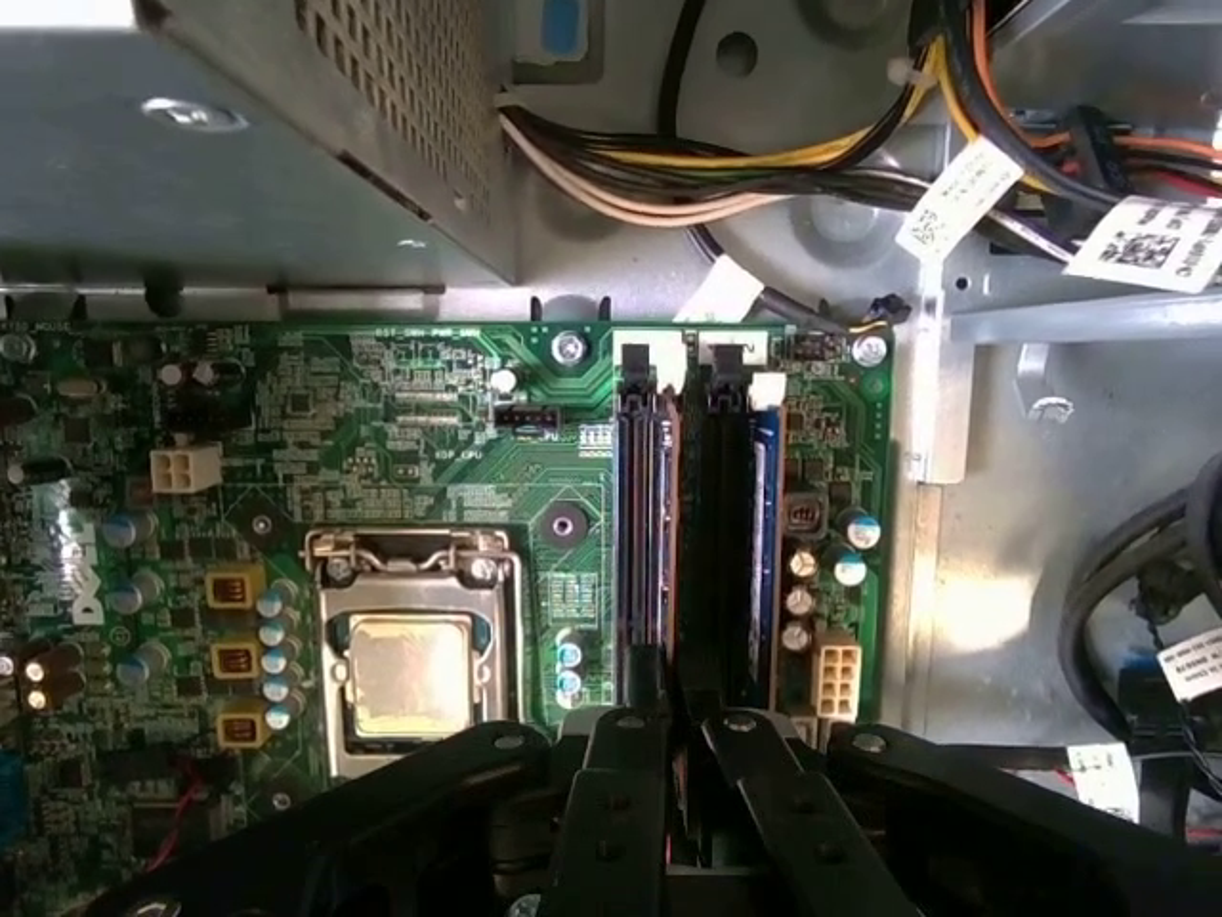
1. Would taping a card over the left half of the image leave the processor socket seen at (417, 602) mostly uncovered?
no
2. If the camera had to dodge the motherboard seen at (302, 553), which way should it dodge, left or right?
right
